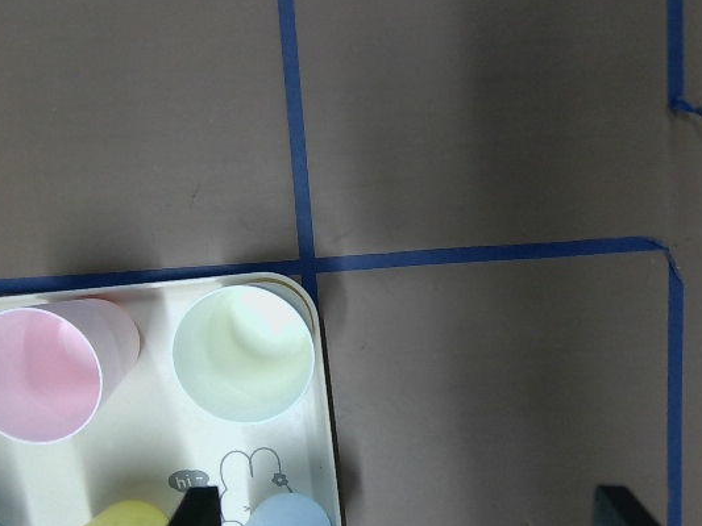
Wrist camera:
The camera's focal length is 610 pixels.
distance from pixel (233, 49) to pixel (50, 151) (centimetres)? Number only.
Answer: 12.6
What is the distance between the camera and pixel (261, 9) (centimetres)? Number only.
Answer: 35.5
In this picture, how far from the camera is pixel (50, 151) (centimetres)? Number only.
Answer: 37.0
